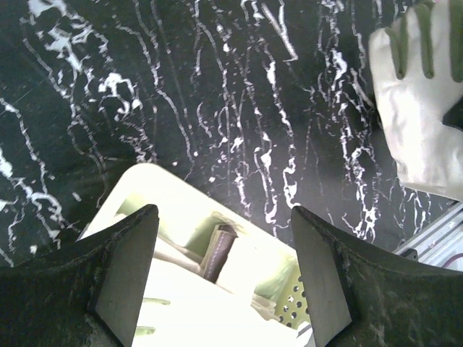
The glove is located 0.37 meters from the end effector's fingertips.
